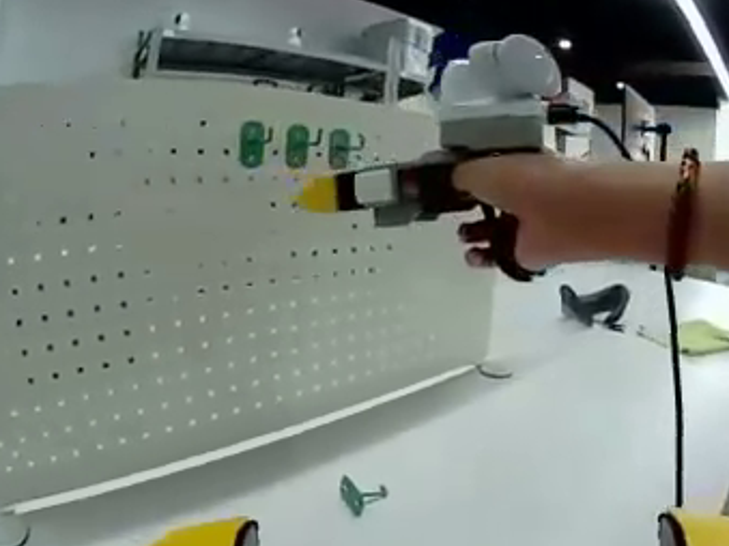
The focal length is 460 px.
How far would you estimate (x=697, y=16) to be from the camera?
2276mm

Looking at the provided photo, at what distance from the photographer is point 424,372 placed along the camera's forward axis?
62.7 cm

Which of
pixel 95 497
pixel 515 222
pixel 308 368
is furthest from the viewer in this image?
pixel 308 368

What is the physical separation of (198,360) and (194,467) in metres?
0.116

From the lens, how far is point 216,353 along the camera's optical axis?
17.04 inches

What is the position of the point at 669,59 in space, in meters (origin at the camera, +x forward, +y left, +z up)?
(3.921, -3.313, 2.577)

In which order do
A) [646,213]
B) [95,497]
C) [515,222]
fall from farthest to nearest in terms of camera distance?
[95,497] > [515,222] > [646,213]

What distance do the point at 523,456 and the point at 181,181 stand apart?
442 mm

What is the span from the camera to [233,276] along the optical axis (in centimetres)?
43.3

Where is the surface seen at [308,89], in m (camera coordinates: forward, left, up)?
(3.063, 0.438, 1.305)

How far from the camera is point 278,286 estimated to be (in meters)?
0.465

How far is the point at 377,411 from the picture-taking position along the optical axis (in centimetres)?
56.0

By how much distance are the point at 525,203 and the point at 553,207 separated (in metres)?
0.017

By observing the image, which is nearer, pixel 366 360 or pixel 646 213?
pixel 646 213

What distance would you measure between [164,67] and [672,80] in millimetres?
5475

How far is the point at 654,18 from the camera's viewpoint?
10.428 feet

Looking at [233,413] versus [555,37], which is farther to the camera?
[555,37]

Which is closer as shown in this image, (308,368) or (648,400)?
(308,368)

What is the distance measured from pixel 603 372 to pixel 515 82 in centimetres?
58.3

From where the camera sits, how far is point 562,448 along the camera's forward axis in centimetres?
45.1

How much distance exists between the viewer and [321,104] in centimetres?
45.6

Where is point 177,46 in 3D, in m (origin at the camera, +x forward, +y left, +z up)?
(2.007, 1.012, 1.163)

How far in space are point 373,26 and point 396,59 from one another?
0.498 metres
